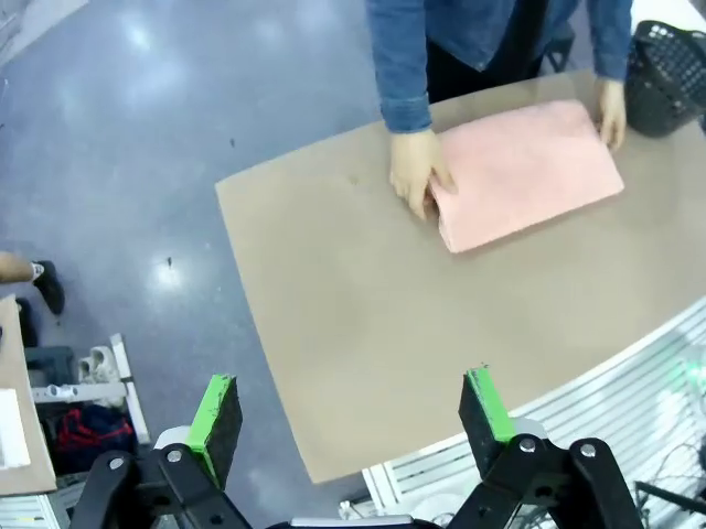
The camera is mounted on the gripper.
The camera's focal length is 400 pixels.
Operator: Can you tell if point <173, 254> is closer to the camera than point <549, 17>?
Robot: no
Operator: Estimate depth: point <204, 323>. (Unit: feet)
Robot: Looks like 5.3 feet.
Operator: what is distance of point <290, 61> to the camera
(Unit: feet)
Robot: 6.1 feet, roughly.
